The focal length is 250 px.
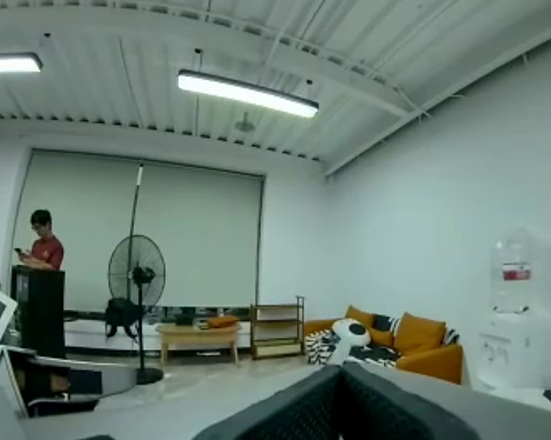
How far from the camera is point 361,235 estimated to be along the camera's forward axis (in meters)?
3.04

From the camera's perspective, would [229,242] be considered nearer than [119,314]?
No

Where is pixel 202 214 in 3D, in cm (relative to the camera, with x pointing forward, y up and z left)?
(365.6, 8.6, 103.1)

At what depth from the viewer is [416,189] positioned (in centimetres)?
222.8

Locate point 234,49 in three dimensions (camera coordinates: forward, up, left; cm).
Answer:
(177.3, 129.1, 36.1)

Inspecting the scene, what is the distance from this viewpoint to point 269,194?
3.80 m

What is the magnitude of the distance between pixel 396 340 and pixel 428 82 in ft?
8.24

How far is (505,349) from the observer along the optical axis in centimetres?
91.4

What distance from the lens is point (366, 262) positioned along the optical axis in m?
2.86

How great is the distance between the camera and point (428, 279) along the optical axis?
1.93 metres

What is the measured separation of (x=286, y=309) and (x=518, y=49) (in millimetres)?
3862

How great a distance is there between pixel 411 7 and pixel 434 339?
2.53 metres

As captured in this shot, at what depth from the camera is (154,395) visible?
1941 millimetres

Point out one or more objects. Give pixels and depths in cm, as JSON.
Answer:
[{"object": "standing fan", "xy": [136, 270], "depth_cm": 247.6}]

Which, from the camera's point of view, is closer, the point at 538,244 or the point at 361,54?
the point at 538,244

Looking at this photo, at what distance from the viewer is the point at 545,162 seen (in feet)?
3.41

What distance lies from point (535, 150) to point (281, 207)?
10.391ft

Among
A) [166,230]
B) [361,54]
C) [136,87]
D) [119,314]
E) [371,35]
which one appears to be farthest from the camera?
[166,230]
